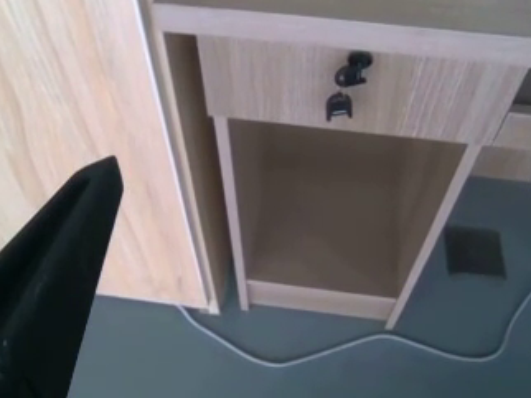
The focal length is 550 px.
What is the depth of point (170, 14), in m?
0.423
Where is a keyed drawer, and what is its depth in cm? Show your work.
Pixel: (432, 99)
Endpoints: (203, 75), (508, 105)
Size in the image = sqrt((508 - 203)^2 + (105 - 75)^2) = 306 px
Actual size: about 27.4 cm
Distance from the camera = focal length * actual size / size in the image = 550 * 27.4 / 306 = 49.2 cm
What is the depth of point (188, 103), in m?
0.548
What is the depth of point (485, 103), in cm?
48.5
